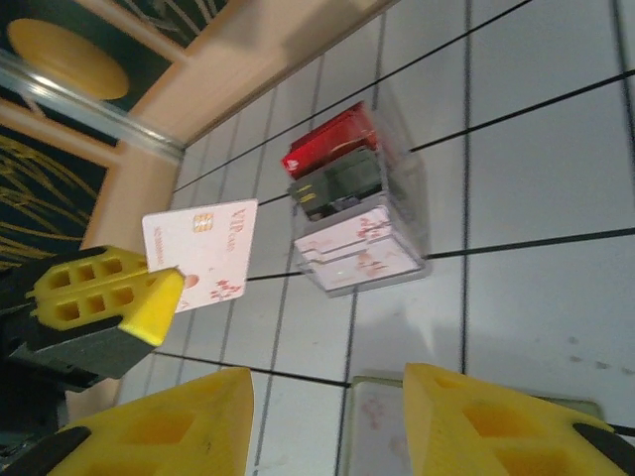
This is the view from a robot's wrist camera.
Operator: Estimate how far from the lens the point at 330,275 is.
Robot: Around 330 mm.
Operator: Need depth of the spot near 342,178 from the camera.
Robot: Roughly 309 mm.
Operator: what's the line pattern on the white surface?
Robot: Dark lines cross it in a grid, like tile joints.
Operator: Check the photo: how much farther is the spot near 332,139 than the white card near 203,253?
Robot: Around 109 mm, I think.
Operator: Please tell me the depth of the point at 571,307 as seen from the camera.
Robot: Roughly 217 mm from the viewpoint.
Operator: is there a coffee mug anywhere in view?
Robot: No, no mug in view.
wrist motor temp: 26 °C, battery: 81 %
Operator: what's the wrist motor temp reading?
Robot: 26 °C
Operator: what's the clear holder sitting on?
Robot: A white tiled surface.
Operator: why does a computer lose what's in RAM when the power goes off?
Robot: Ordinary RAM is volatile, so it needs power to hold its data.
